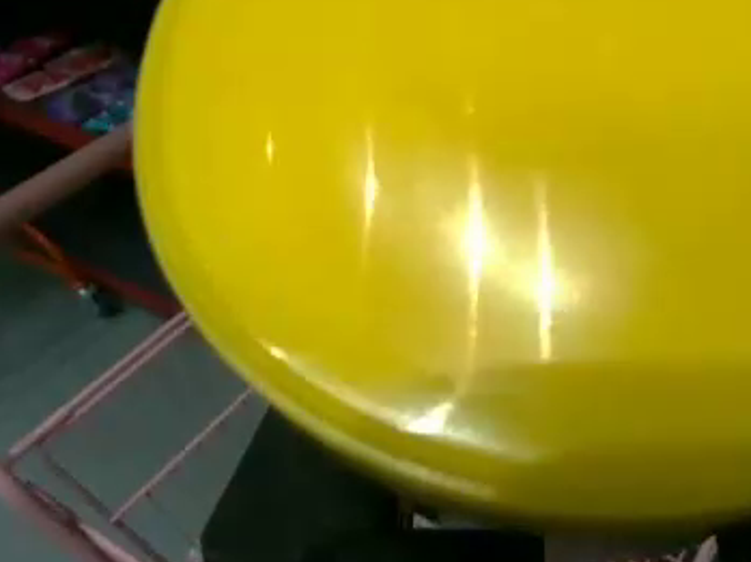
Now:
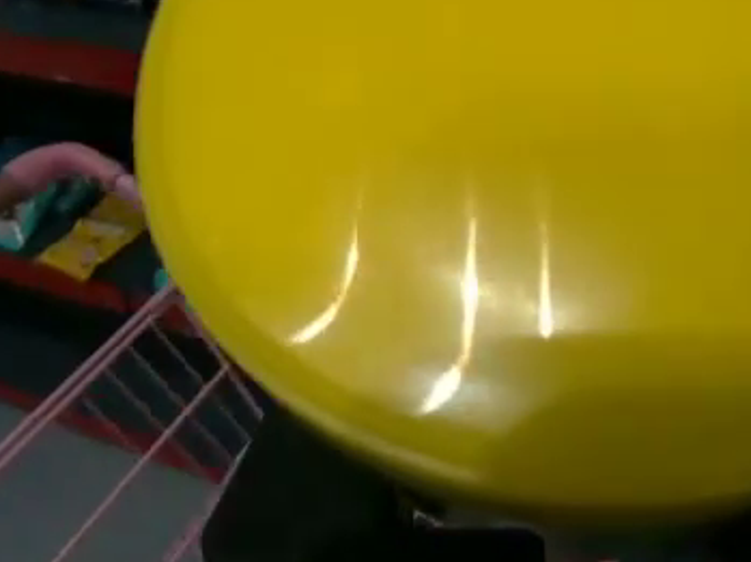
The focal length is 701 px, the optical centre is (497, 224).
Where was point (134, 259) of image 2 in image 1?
hidden
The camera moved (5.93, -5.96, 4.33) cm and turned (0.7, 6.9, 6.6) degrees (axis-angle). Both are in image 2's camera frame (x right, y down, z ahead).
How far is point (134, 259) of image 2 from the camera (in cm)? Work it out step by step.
In image 1: hidden, so can't triangulate
Depth by eye ≈ 105.0 cm
